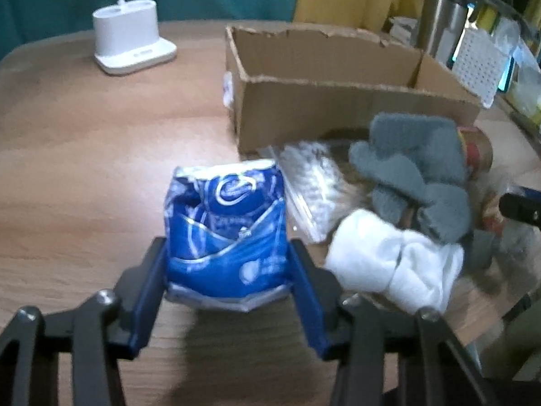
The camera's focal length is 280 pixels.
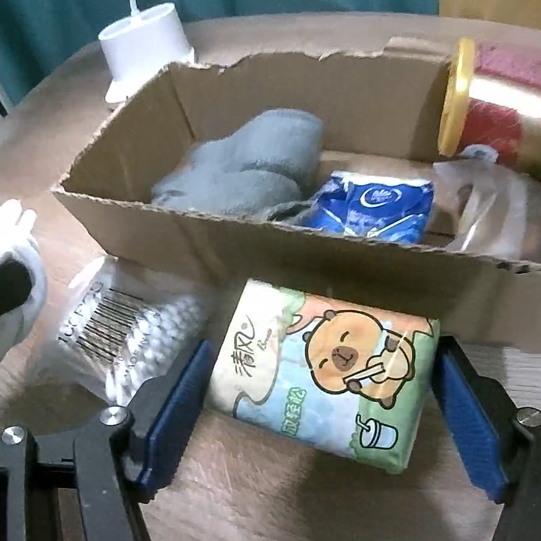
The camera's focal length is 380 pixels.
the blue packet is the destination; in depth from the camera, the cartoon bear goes farther
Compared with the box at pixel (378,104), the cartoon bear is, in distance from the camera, closer.
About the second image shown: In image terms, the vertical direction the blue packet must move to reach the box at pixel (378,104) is up.
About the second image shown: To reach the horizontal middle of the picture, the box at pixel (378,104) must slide left.
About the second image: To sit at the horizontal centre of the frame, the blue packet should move left.
